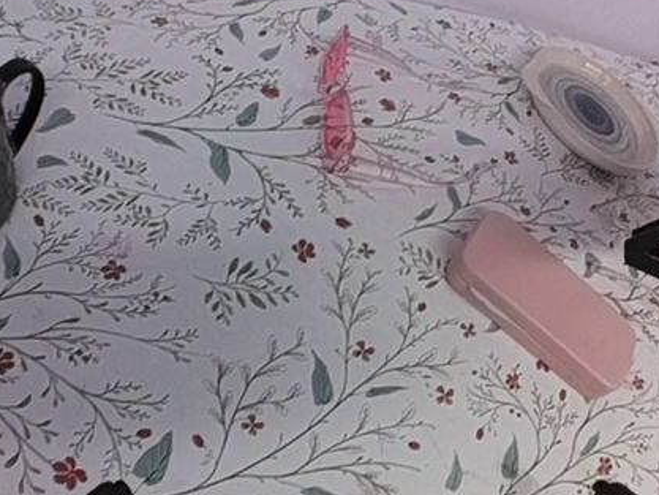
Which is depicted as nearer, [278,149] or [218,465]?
[218,465]

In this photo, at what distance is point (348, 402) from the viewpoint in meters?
0.32

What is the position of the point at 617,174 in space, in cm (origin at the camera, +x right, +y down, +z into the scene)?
(31.1, -7.9, 52.3)

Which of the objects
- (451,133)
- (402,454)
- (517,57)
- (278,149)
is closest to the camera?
(402,454)

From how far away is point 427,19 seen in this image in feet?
1.84

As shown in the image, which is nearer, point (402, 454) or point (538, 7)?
point (402, 454)

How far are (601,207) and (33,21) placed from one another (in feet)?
1.85

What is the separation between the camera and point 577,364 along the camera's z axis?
358 mm

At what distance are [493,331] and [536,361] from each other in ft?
0.14

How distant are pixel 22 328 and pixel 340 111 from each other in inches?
10.52

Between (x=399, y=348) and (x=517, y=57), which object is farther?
(x=517, y=57)

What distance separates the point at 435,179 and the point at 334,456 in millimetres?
239

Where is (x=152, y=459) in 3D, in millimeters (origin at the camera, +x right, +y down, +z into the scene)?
(-99, 116, 272)

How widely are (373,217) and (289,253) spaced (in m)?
0.07

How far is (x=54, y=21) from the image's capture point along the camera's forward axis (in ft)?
1.34

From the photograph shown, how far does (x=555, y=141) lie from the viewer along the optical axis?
1.699 feet

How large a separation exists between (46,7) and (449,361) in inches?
17.91

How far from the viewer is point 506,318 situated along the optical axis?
1.209 feet

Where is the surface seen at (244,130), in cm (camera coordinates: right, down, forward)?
(-6.6, -9.0, 40.5)

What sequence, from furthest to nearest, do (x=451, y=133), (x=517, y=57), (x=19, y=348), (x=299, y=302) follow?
(x=517, y=57)
(x=451, y=133)
(x=299, y=302)
(x=19, y=348)

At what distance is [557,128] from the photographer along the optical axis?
513 mm

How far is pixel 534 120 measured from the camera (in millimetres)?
525

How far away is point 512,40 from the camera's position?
59.9cm
